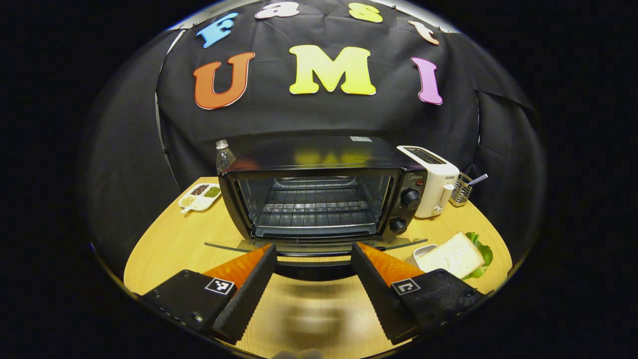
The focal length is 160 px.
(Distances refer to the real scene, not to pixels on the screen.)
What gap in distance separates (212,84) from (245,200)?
0.60m

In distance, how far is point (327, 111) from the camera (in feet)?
1.71

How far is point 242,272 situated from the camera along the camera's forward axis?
0.292 feet

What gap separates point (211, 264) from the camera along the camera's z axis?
0.23m

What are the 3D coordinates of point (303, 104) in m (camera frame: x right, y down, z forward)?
(-0.049, -0.322, 0.504)

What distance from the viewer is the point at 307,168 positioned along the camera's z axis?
0.650ft

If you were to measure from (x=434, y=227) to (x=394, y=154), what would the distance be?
23.9cm

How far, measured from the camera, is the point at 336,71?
0.44 m

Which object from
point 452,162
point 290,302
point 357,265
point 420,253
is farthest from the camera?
point 452,162

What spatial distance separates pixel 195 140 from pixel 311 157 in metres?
0.63

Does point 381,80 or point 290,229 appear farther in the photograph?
point 381,80

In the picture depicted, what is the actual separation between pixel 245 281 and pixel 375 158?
0.776 feet

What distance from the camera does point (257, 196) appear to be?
1.032 ft

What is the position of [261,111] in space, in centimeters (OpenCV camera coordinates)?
(-20.3, -29.9, 50.6)

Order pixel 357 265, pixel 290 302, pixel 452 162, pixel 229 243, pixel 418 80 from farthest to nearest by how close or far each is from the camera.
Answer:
1. pixel 452 162
2. pixel 418 80
3. pixel 229 243
4. pixel 290 302
5. pixel 357 265

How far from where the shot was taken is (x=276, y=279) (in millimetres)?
218

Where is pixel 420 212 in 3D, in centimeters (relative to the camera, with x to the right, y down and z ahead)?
(24.7, 7.7, 31.7)

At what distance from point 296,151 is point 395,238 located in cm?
27.5

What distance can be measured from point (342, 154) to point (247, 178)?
0.15 metres

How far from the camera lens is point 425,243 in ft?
0.85

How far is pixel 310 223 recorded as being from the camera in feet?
0.99

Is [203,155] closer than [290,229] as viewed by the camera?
No

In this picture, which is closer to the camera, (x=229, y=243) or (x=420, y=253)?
(x=420, y=253)
